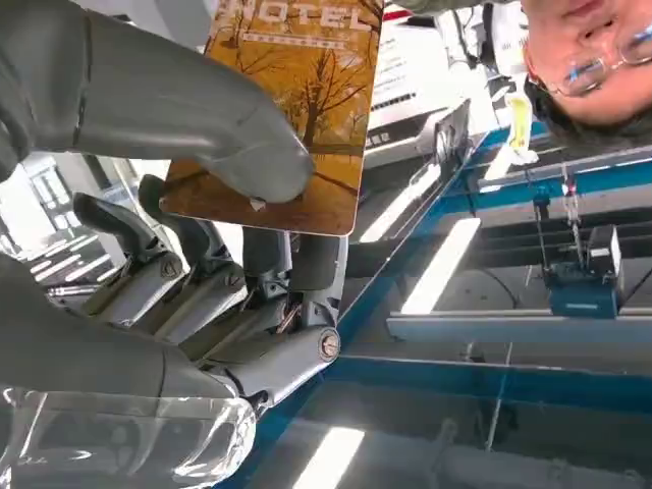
farther from lens, the point at (79, 164) or the point at (472, 381) = the point at (79, 164)
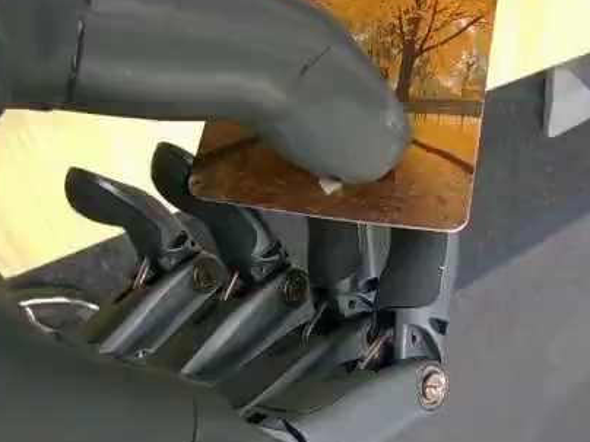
farther from lens, the point at (535, 0) or the point at (538, 349) = the point at (538, 349)
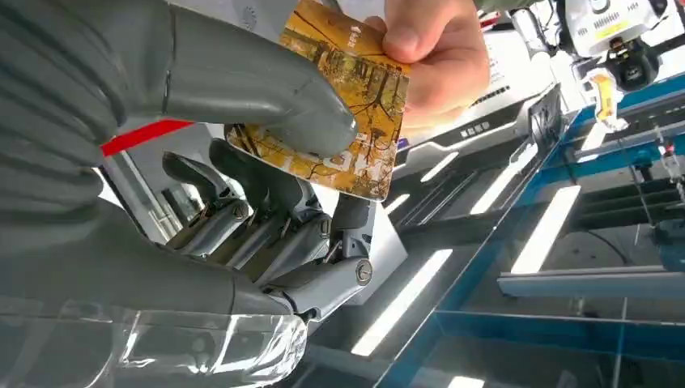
farther from lens, the point at (523, 71) or the point at (450, 352) = the point at (523, 71)
